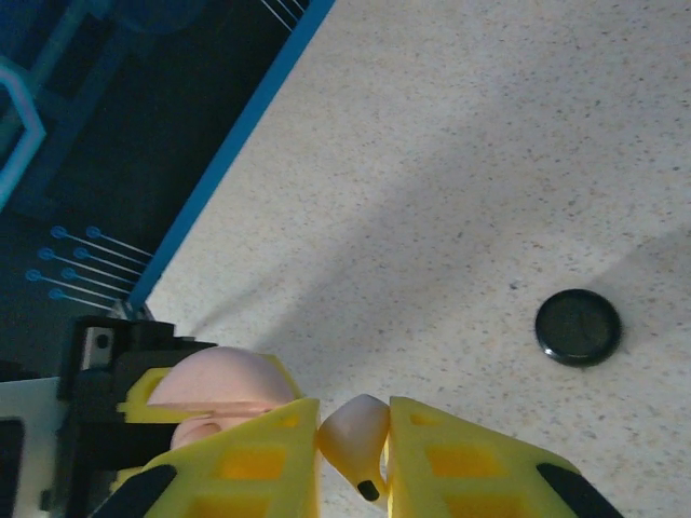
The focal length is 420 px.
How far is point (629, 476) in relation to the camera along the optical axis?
9.11 inches

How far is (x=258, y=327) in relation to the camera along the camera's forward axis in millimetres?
460

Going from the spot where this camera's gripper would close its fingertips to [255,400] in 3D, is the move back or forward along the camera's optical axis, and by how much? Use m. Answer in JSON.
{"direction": "forward", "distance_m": 0.019}

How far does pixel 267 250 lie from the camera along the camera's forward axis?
1.635ft

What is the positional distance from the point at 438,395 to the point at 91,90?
577 millimetres

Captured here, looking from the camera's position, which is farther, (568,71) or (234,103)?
(234,103)

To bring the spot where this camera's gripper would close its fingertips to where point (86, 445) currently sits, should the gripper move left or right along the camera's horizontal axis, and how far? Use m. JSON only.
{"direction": "left", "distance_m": 0.098}

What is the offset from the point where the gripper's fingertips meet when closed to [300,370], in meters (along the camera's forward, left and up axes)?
(0.310, 0.046, -0.068)

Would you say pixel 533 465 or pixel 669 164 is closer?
pixel 533 465

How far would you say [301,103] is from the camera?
1.867 feet

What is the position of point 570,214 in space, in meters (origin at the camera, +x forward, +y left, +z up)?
(0.302, -0.161, 0.035)

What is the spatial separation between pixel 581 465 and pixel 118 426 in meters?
0.248

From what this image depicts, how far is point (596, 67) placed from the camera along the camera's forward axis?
0.330m

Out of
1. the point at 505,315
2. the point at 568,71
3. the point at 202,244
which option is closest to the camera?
the point at 505,315

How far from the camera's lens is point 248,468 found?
0.072 metres

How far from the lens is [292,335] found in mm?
425

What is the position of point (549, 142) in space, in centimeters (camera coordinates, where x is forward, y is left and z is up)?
(33.1, -15.9, 9.5)

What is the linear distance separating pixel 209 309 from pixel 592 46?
18.72 inches

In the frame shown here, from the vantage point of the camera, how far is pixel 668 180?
27.2cm

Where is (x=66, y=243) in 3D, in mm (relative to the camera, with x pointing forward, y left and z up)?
(613, 411, 29)

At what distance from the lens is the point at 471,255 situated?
338 mm

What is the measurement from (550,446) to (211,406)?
9.00 inches

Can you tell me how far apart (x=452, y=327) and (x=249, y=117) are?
49.3 centimetres

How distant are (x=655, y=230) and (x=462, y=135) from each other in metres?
0.178

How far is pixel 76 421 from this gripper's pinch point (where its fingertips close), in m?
0.124

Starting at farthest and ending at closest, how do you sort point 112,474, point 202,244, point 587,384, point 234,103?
point 234,103 → point 202,244 → point 587,384 → point 112,474
